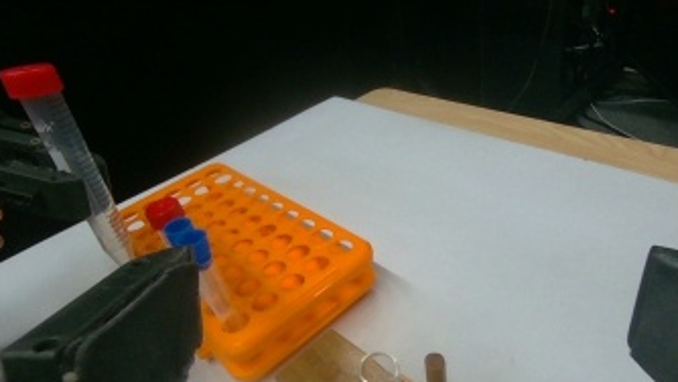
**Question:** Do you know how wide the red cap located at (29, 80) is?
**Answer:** 0.014m

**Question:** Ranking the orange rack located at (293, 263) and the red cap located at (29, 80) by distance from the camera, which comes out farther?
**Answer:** the orange rack

